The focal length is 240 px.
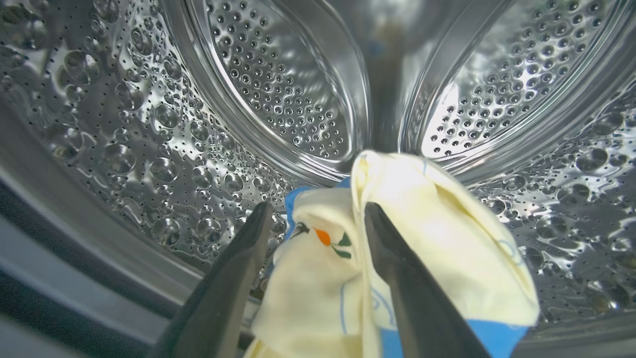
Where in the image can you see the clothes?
(447, 238)

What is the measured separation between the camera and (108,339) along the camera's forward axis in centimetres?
10.6

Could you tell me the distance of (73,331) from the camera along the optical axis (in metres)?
0.097

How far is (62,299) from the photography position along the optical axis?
0.101 m

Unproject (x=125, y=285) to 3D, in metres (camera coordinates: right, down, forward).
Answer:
(-0.104, 0.061, 0.129)

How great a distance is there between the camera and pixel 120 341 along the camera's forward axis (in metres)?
0.108

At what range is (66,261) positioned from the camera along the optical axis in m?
0.113

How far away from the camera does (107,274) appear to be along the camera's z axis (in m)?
0.126

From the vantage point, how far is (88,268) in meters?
0.120

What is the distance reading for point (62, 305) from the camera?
100 millimetres

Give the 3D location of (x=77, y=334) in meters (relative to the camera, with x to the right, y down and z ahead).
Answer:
(-0.103, 0.070, 0.098)
